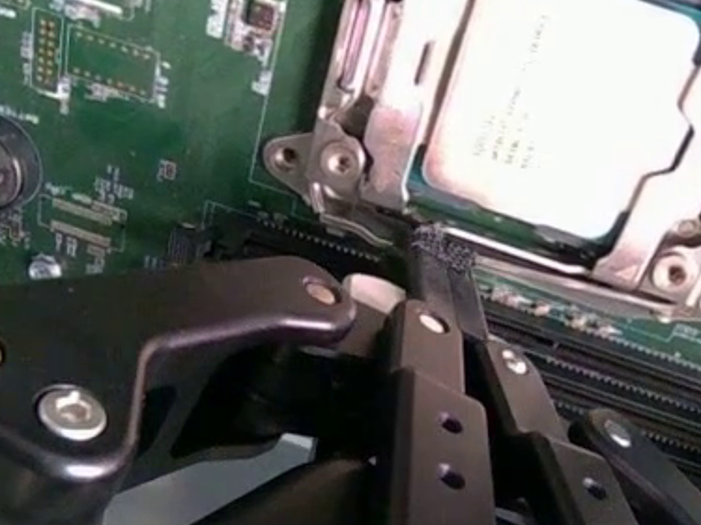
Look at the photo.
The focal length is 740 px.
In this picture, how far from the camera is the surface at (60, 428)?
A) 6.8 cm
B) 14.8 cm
A
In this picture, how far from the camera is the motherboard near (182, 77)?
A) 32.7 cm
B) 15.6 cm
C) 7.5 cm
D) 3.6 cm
B
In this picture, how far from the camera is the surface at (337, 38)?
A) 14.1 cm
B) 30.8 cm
A
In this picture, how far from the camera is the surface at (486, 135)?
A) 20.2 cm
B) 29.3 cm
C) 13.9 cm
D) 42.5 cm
C
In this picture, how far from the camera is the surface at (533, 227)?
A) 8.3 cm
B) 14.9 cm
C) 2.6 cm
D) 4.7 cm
B
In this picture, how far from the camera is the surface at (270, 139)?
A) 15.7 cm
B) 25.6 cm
A
